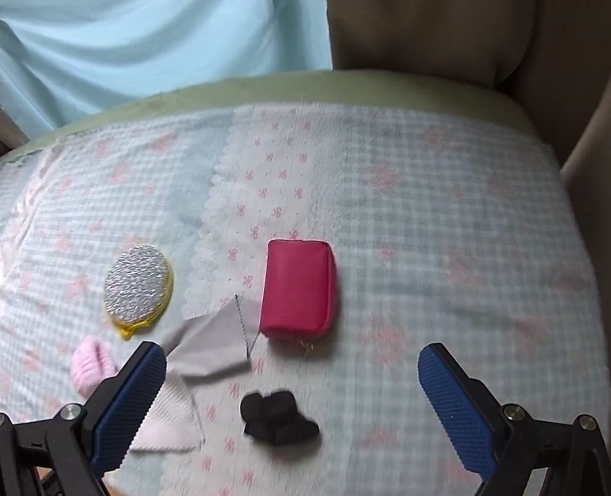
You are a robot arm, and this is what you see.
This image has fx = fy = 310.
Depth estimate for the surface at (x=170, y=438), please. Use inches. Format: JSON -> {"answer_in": 10.3}
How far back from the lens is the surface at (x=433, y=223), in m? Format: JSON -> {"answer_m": 0.335}
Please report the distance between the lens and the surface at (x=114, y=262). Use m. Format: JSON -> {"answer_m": 0.370}
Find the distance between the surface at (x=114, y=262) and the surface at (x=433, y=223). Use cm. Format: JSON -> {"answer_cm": 41.6}
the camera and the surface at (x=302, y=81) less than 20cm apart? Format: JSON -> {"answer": false}
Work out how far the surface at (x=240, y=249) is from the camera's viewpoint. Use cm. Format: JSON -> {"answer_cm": 35.3}
